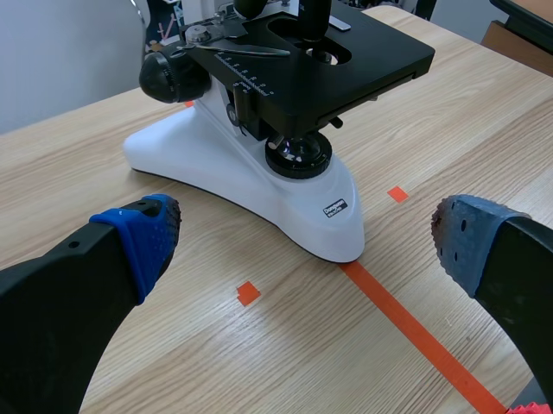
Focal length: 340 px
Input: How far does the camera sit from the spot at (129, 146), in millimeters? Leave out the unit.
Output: 398
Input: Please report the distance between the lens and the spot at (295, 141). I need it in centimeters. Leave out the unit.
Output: 31.4
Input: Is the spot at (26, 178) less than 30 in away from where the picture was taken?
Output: yes
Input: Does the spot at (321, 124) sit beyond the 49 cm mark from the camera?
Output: no
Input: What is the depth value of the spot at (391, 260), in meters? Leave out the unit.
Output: 0.352
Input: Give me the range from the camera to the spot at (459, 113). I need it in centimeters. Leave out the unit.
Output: 51.3
